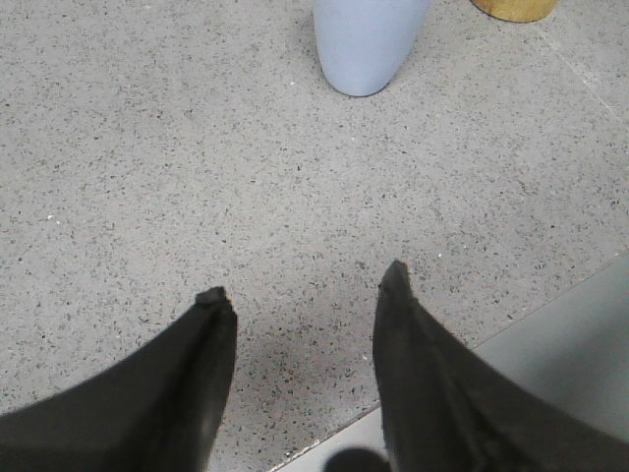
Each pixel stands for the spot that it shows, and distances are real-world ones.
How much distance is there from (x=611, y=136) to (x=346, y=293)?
0.769ft

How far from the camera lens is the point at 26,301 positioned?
29.2 cm

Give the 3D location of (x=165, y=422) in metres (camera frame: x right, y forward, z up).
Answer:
(-0.023, 0.073, -0.031)

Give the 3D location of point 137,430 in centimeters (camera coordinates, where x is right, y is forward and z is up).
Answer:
(-2.3, 6.4, -2.8)

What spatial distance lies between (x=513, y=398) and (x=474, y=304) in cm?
24.1

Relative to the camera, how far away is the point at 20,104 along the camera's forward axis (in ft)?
1.141

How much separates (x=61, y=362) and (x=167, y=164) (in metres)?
0.138

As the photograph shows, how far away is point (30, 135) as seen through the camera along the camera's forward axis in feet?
1.110

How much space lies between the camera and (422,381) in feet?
0.302

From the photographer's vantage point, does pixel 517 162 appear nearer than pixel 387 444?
No

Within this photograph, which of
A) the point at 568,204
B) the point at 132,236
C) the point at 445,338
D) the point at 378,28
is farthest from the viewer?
the point at 568,204

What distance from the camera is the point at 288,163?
1.110ft

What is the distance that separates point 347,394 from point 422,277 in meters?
0.086

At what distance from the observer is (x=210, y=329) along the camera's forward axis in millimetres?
99

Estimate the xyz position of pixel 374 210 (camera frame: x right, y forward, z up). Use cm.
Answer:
(4.0, 32.7, 0.2)

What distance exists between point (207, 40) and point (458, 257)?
0.820ft

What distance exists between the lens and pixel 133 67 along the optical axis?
0.366m

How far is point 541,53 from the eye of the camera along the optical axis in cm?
39.0

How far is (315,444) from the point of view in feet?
0.880

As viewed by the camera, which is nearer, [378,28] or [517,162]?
[378,28]

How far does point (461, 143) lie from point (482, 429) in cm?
30.6

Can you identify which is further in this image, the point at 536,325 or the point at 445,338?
the point at 536,325

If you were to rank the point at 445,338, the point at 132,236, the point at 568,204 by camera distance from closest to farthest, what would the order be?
the point at 445,338
the point at 132,236
the point at 568,204
